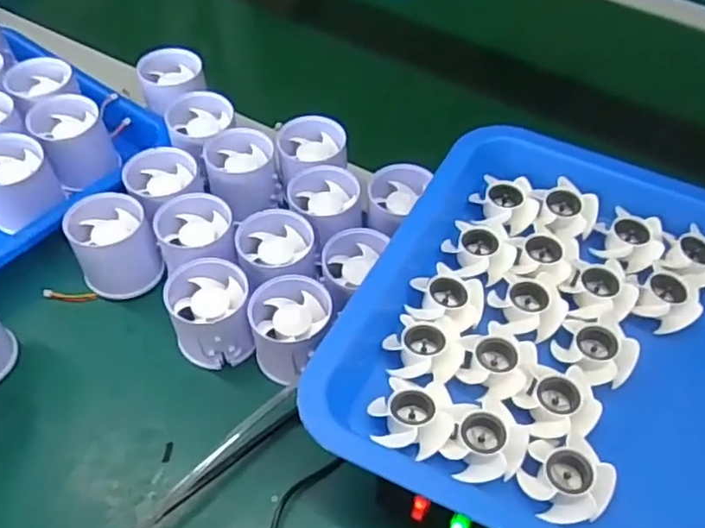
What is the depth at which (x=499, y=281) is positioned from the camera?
375mm

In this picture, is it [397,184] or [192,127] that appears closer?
[397,184]

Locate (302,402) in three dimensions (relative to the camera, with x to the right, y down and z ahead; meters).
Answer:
(-0.023, 0.069, 0.301)

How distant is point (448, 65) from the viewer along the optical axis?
1.11 metres

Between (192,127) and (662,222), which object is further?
(192,127)

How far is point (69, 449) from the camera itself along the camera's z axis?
1.268 feet

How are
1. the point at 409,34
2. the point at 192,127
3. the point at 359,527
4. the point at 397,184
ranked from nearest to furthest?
the point at 359,527 < the point at 397,184 < the point at 192,127 < the point at 409,34

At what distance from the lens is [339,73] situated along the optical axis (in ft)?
3.88

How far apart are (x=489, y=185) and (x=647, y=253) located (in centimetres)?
10.8

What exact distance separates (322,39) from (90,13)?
1.982 feet

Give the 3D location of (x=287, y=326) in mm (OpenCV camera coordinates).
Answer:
(-40, 41, 397)

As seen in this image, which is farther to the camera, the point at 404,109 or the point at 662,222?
the point at 404,109

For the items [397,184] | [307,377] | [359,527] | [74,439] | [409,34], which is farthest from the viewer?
[409,34]

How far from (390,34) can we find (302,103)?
20.4 centimetres

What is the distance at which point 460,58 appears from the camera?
1098mm

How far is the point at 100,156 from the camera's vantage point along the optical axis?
0.53 meters

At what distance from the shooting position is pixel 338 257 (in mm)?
432

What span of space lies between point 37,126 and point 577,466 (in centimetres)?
46.2

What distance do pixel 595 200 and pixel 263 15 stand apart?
89.0 cm

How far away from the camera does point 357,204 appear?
0.46 meters

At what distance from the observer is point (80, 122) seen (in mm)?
525

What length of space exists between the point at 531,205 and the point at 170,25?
1327 mm

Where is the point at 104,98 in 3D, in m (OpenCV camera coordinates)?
(-0.204, -0.133, 0.563)
